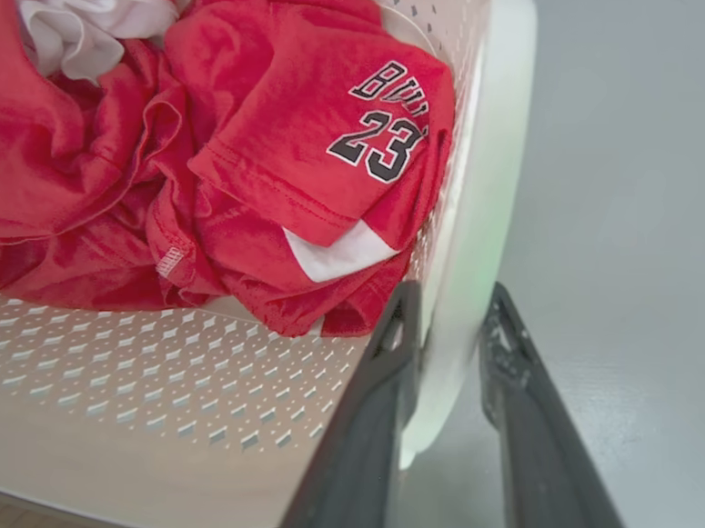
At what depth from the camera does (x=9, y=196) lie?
21.4 centimetres

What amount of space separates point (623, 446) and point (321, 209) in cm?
22.4

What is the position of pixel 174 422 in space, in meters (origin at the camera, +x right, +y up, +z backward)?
(-0.069, -0.062, -0.190)

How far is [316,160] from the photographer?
20.2 centimetres

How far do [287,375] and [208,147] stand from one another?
106 millimetres

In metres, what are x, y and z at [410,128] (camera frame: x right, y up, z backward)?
(0.026, 0.061, -0.199)

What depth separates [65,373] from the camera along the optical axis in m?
0.210

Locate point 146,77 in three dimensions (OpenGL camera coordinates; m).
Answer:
(-0.095, 0.087, -0.228)

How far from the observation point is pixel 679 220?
0.725 ft

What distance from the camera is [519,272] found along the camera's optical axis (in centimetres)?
24.7

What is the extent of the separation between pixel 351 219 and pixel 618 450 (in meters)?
0.211

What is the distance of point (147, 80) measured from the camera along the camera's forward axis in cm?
22.8

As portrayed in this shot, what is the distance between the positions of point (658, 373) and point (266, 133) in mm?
247

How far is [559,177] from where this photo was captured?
0.236 meters

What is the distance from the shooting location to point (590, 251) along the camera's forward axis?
0.774 ft

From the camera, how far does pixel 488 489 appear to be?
0.268m

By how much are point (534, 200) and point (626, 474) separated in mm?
177

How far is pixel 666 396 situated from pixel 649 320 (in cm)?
4.8
